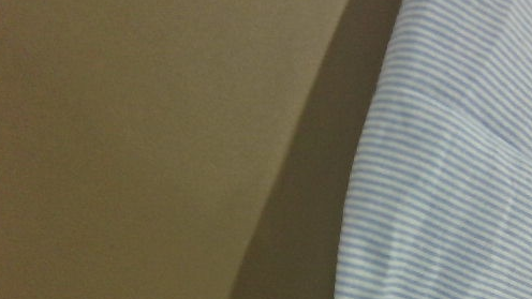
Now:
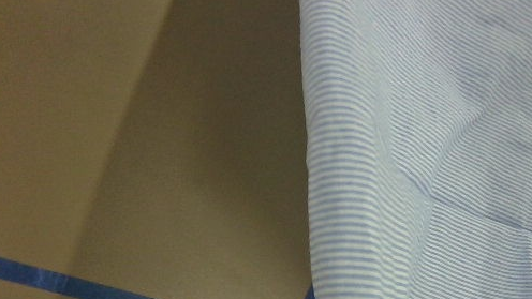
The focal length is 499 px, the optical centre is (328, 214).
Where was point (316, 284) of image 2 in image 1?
moved
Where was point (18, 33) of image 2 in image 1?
out of view
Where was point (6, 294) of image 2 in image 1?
out of view
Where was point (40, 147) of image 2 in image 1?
out of view
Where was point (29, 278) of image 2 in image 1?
out of view
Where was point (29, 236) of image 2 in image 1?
out of view
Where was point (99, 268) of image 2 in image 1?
out of view
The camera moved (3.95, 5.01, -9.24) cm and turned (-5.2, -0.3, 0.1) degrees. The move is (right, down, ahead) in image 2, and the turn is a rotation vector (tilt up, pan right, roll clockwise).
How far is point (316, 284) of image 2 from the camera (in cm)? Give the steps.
Same point in image 1: it moved, so can't triangulate
Depth ≈ 16.8 cm
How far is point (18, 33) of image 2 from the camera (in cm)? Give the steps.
Same point in image 1: out of view, so can't triangulate
Depth ≈ 21.4 cm
